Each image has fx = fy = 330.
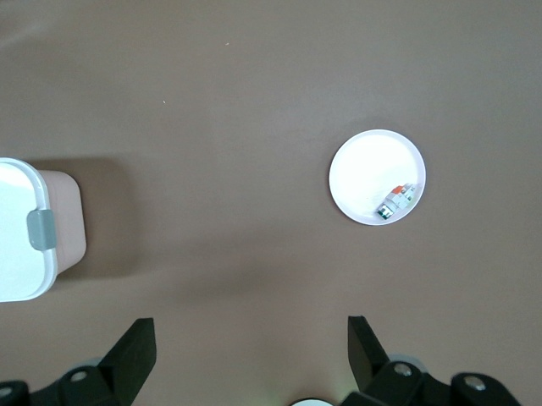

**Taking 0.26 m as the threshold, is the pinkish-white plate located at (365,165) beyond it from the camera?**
Yes.

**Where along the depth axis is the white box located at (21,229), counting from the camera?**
0.522 m.

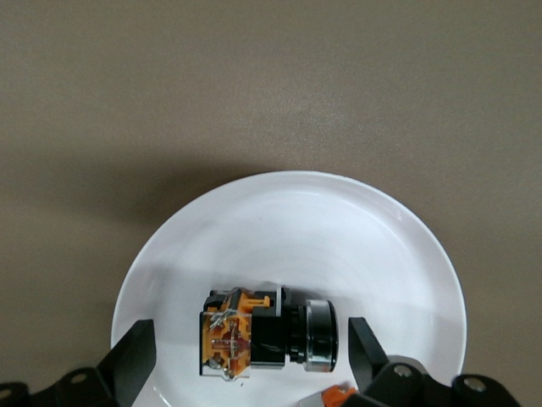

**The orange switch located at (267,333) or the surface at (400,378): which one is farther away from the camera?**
The orange switch located at (267,333).

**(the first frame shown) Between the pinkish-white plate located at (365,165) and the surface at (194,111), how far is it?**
0.354 m.

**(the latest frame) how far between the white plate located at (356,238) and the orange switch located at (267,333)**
0.068 m.

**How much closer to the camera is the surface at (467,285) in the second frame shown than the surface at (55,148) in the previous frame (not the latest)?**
0.473 m.

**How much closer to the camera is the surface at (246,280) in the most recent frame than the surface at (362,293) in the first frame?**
0.499 m.

